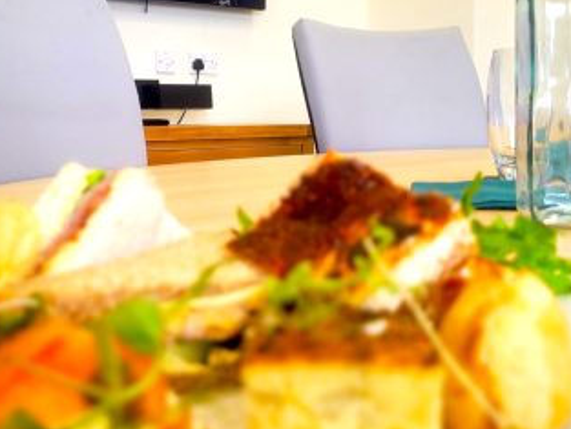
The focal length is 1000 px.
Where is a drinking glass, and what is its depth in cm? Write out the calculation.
Pixel: (502, 110)
Endpoints: (500, 48), (502, 177)
Size in the image = √((502 - 500)² + (177 - 48)²) = 129 px
Physical size ≈ 9.5 cm
Depth = focal length × physical size / size in the image = 1000 × 9.5 / 129 = 73.6 cm
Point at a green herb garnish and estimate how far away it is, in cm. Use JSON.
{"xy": [528, 251], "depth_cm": 43.5}
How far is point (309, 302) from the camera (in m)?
0.353
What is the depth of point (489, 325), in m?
0.358
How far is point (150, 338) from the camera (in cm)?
32.5
